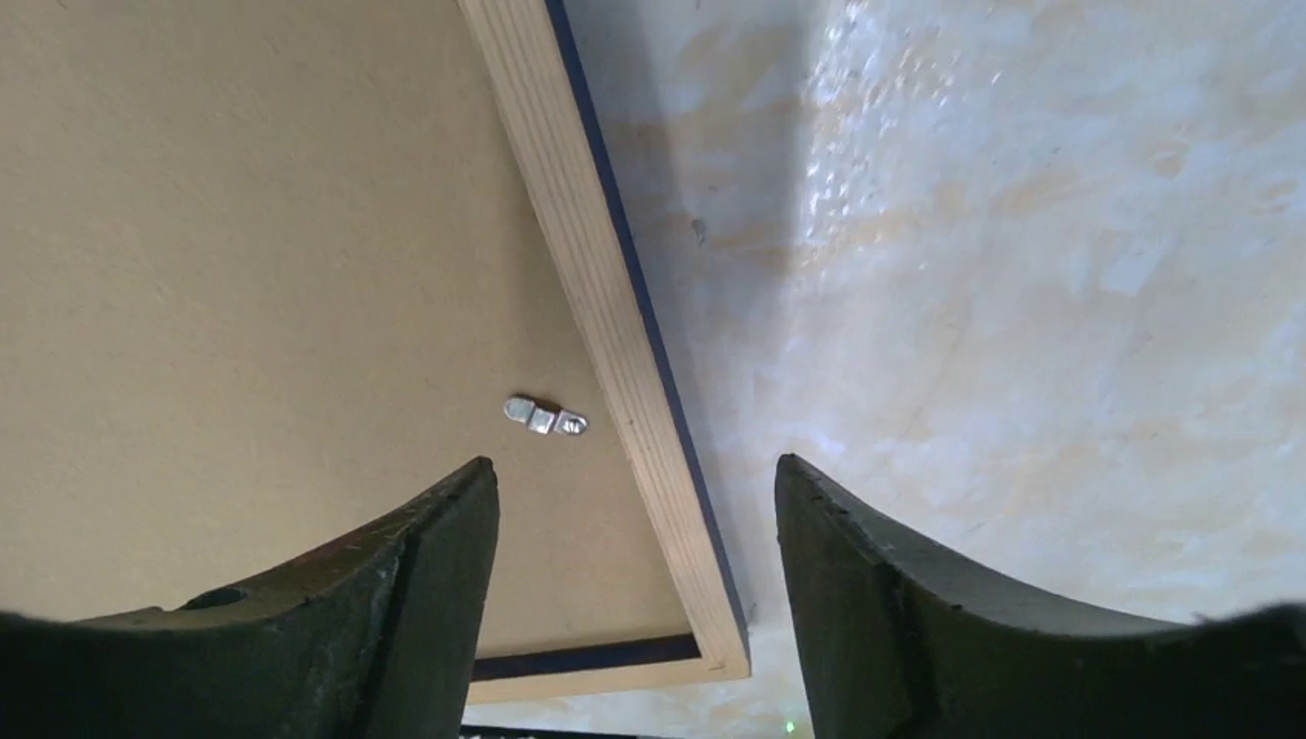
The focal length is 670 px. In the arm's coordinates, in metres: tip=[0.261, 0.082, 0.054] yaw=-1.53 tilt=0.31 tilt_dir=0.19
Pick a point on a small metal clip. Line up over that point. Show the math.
Small metal clip: at (545, 422)
Where the gripper would land: (641, 401)
Error right in the picture ≈ -0.028 m
Error up in the picture ≈ -0.016 m
Picture right, in the arm's axes = (cos(yaw), sin(yaw)) = (cos(-1.53), sin(-1.53)) = (0.041, -0.999)
Picture up, in the arm's axes = (-sin(yaw), cos(yaw)) = (0.999, 0.041)
Move = error right × picture right + error up × picture up = -0.028 × (0.041, -0.999) + (-0.016) × (0.999, 0.041) = (-0.017, 0.027) m
Target = tip + move = (0.261, 0.082) + (-0.017, 0.027) = (0.244, 0.109) m
Distance to move = √((-0.017)² + 0.027²) = 0.032 m
Lined up already (within 0.02 m)? 0.032 ≥ 0.02, so no
